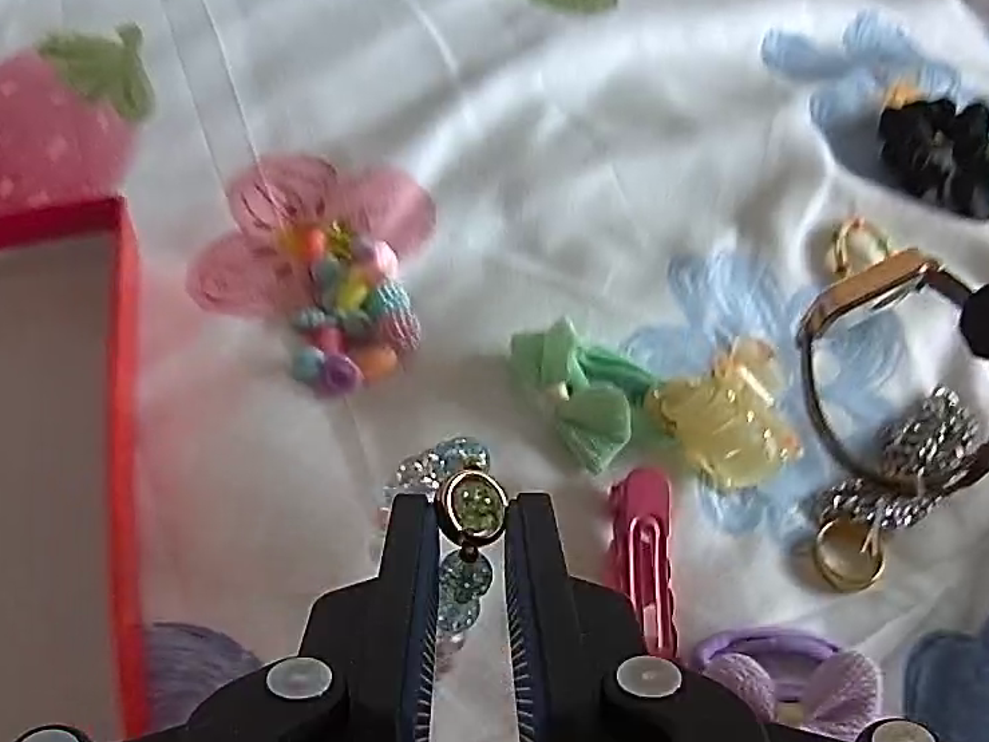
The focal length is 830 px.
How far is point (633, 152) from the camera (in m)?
0.306
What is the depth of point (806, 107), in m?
0.336
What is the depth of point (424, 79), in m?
0.317
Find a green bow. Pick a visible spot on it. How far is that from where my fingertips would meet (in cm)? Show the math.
Where the fingertips would meet: pixel (470, 526), depth ≈ 13.1 cm
Green bow: pixel (594, 394), depth ≈ 22.4 cm
Ahead = object depth - fingertip depth = 22.4 - 13.1 = 9.3 cm
Right of the fingertips ≈ 3.4 cm
Down from the fingertips ≈ -1.2 cm
Straight-line distance = √(ahead² + right² + down²) = √(9.3² + 3.4² + (-1.2)²) = 10.0 cm
